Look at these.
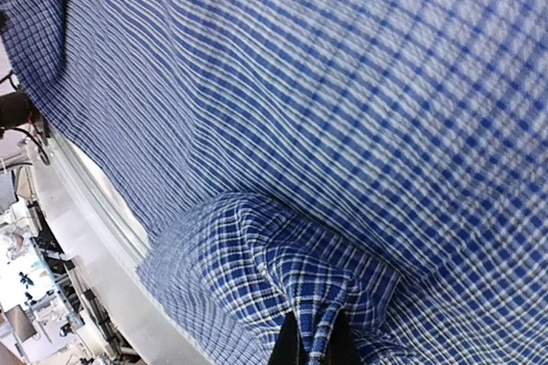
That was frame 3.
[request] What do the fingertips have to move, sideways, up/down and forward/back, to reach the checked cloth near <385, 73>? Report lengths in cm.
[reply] 2.8 to the right, 6.6 up, 4.8 forward
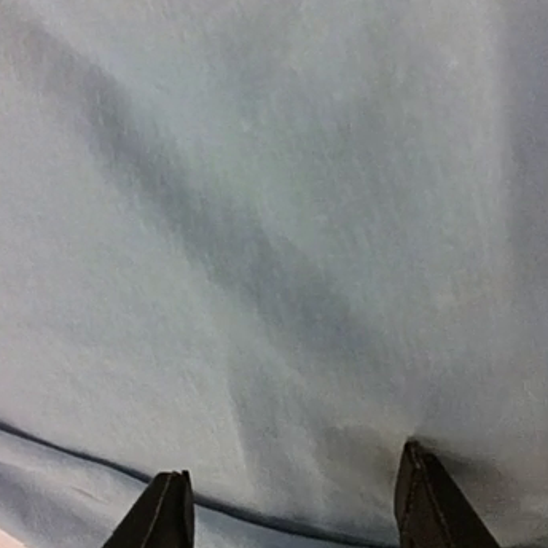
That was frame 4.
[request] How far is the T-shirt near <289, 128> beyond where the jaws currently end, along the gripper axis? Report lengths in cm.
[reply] 2.3
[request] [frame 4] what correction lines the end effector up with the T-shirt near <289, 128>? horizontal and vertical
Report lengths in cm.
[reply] 0.1 to the right, 6.2 up
